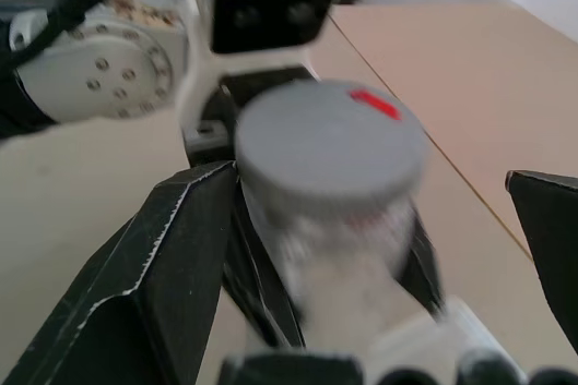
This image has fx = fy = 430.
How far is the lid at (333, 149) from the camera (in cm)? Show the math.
Actual size ≈ 4.6 cm
Endpoints: (235, 145), (426, 153)
Size in pixels = √((426 - 235)² + (153 - 145)²) = 191 px
Depth = focal length × actual size / size in pixels = 430 × 4.6 / 191 = 10.4 cm
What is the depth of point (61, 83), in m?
0.196
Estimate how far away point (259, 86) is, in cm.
15.4
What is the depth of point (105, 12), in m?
0.192
